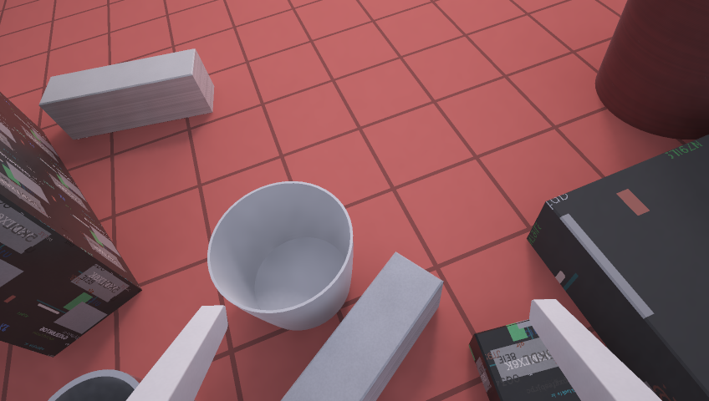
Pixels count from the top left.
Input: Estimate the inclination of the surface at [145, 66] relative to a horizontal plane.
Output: 0°
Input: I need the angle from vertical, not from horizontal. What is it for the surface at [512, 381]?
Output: 90°
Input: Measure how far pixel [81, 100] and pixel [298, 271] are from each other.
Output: 19.5 cm
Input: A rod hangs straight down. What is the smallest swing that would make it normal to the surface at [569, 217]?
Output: 1°
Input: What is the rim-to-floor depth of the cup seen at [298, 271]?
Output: 4.3 cm
